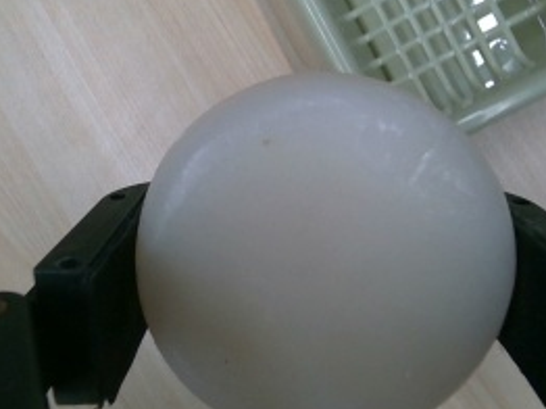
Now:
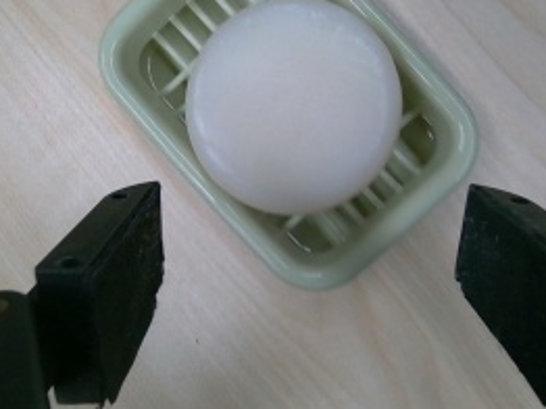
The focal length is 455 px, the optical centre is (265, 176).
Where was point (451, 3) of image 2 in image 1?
out of view
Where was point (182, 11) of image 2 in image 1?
out of view
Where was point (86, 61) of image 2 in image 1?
out of view
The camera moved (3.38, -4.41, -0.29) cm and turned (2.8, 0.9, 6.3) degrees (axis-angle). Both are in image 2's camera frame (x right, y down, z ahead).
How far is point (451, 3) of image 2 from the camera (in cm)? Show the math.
Match in image 1: out of view, so can't triangulate
Depth by eye ≈ 17.3 cm
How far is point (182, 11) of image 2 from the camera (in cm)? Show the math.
Match in image 1: out of view, so can't triangulate
Depth by eye ≈ 16.6 cm
